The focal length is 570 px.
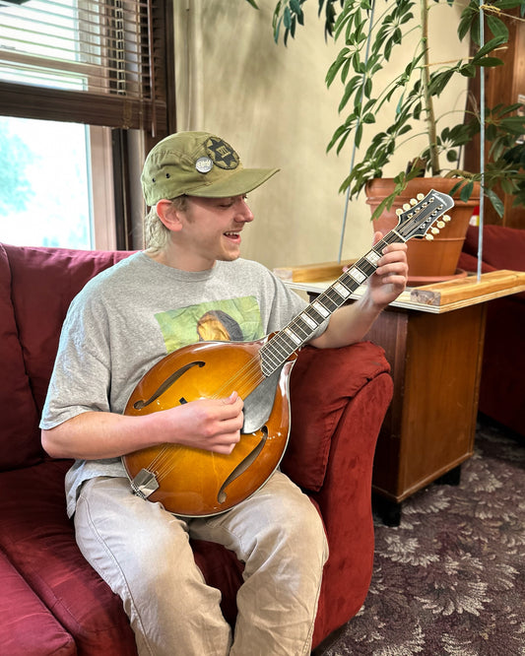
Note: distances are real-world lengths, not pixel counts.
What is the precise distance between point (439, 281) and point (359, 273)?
0.65 metres

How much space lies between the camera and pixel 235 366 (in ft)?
3.76

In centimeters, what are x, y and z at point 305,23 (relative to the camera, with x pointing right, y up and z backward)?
(17, 119, -222)

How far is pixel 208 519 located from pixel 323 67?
74.1 inches

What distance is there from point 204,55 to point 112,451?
57.3 inches

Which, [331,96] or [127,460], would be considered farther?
[331,96]

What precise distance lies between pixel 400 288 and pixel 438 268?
25.0 inches

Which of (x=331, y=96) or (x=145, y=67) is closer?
(x=145, y=67)

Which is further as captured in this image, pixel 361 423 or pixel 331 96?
pixel 331 96

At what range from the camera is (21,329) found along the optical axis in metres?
1.39

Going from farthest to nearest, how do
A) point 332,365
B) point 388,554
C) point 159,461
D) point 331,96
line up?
point 331,96, point 388,554, point 332,365, point 159,461

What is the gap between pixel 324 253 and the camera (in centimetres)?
253

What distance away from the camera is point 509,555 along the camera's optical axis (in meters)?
1.64

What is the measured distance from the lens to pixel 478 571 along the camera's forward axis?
1567 millimetres

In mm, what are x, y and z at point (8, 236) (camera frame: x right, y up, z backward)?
(-799, 287, -1789)

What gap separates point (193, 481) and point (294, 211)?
1524mm

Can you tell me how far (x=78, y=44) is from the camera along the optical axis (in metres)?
1.76

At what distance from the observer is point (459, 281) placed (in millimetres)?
1717

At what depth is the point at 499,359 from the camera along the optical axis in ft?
7.72

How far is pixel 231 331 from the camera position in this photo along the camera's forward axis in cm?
129

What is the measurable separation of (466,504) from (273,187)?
1.36 m

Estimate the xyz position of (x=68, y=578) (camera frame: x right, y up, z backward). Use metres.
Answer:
(-0.33, -0.43, -0.98)

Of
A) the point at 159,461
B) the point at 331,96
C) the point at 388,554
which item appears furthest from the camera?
the point at 331,96
